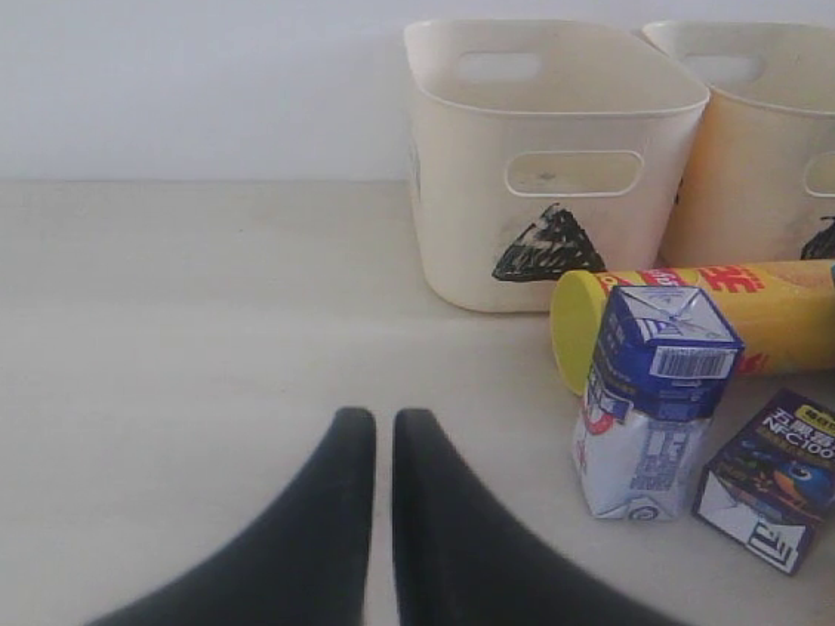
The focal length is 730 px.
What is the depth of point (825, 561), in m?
0.336
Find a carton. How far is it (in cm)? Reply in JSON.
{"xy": [649, 400], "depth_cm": 30.9}
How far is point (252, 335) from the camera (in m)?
0.481
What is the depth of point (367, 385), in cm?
43.9
